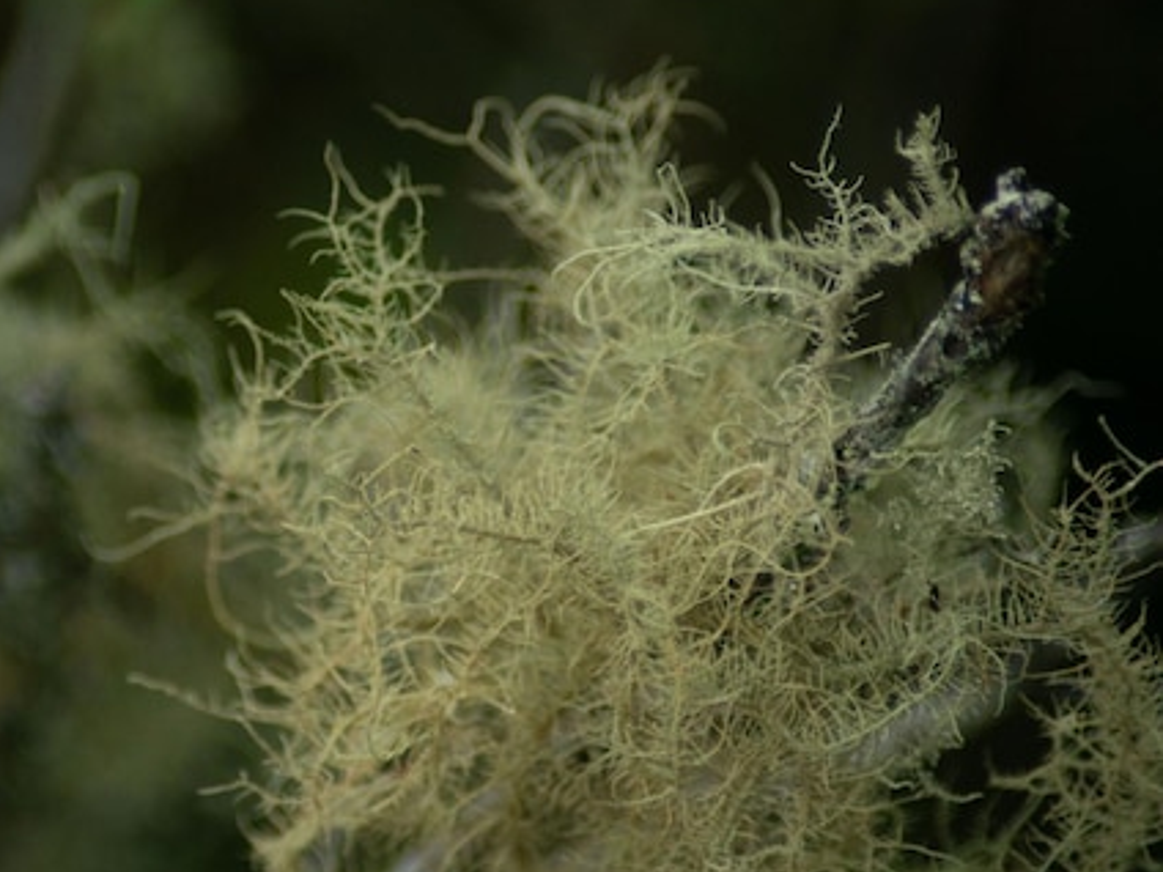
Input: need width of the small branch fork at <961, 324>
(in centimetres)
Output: 0.7 cm
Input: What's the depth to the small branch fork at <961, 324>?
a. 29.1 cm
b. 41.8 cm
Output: a
